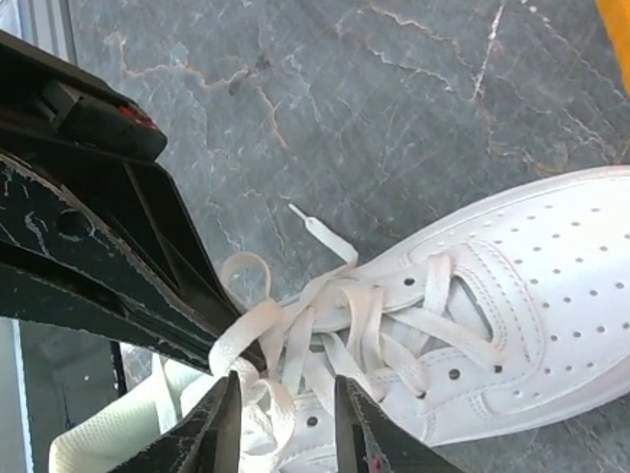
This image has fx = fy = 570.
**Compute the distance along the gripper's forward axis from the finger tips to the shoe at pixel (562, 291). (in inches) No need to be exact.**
2

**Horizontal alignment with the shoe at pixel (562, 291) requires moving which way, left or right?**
right

